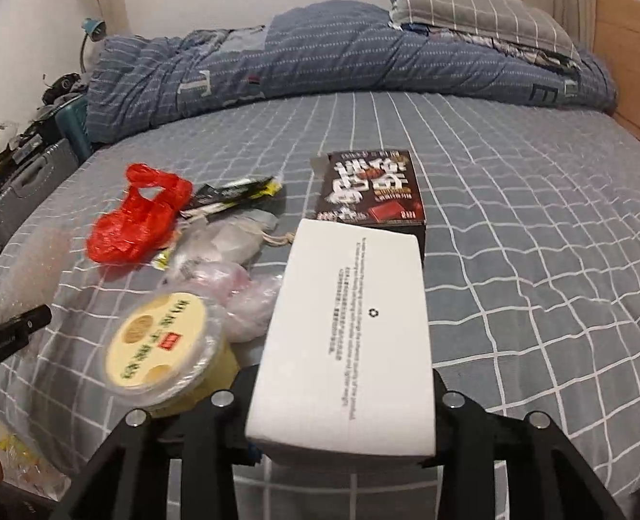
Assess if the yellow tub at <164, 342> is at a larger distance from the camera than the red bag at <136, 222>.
No.

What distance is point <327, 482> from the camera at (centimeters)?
Approx. 13.3 centimeters.

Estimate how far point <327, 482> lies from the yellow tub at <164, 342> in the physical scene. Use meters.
Approx. 0.118 meters.

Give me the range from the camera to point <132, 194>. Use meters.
Approx. 0.308 meters.

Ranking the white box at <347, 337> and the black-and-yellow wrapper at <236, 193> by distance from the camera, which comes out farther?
The black-and-yellow wrapper.

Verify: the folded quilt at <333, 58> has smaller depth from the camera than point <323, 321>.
No.

